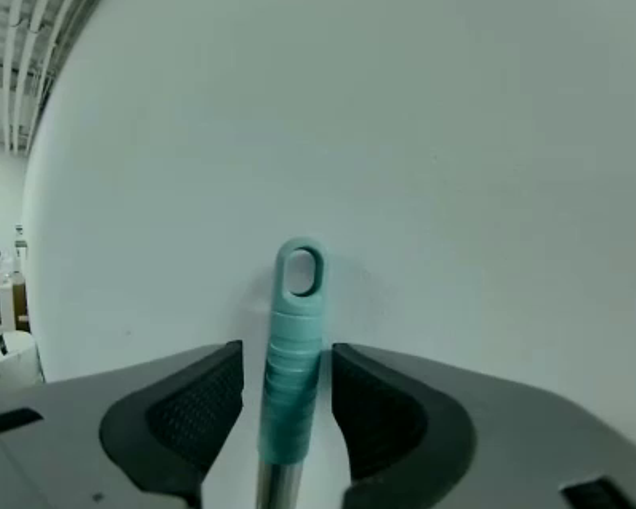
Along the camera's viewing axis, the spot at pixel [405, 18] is 89mm out.
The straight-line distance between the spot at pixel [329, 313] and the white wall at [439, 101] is 109mm.
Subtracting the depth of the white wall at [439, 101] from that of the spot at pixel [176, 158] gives 66mm.
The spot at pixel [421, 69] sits 91mm from the camera.
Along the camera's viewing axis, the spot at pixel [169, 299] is 164mm out.
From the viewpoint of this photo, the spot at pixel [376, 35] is 96mm away.
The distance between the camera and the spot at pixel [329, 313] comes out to 115mm.
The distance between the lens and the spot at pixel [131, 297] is 185mm.
